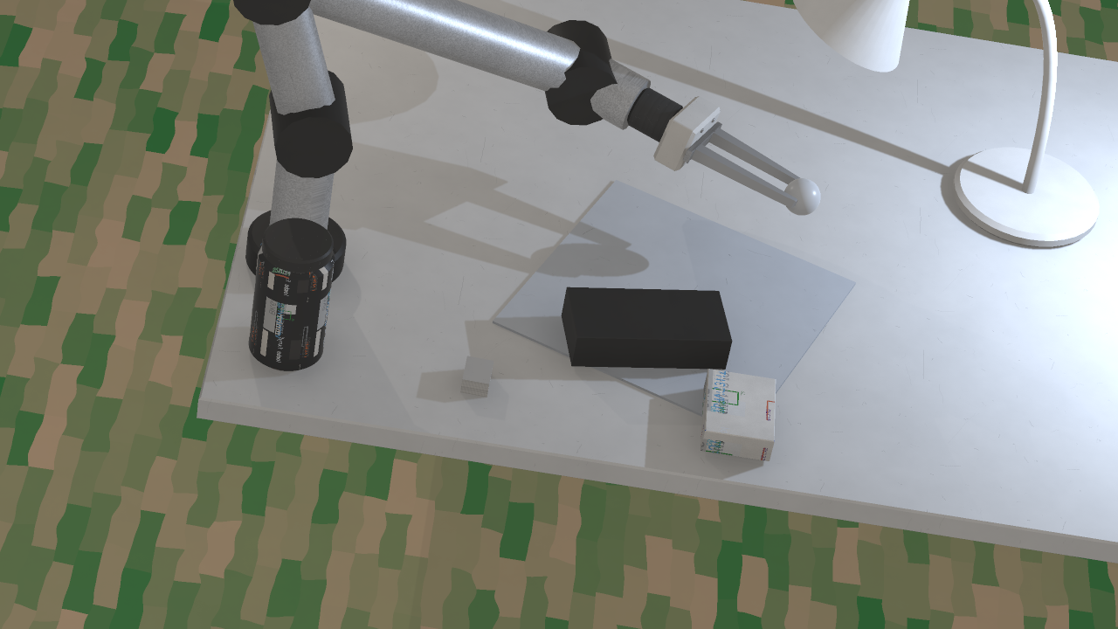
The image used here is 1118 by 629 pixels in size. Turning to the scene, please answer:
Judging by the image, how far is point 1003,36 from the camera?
4.746m

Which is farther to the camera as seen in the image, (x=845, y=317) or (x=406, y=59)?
(x=406, y=59)

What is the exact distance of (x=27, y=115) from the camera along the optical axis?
4258mm

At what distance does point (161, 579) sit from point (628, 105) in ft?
2.874

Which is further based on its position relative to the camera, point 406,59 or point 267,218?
point 406,59

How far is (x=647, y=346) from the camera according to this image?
10.053ft

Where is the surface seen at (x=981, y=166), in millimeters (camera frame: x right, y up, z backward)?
(456, 160, -3393)

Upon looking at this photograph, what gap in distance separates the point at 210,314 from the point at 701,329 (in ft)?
3.587

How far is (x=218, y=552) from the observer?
3.684 meters

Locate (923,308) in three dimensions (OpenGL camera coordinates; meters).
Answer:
(0.374, 0.006, -3.221)

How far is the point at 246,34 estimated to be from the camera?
4.471 meters

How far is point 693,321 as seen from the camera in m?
3.087

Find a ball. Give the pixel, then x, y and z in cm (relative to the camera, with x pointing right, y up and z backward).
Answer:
[803,196], at (24.6, 11.9, -314.9)

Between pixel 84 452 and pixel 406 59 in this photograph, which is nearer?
pixel 406 59

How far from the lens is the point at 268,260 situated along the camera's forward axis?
293.1cm

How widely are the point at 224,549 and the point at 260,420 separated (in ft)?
2.444

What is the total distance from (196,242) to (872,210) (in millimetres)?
1117

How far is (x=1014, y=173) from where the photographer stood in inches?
133.54
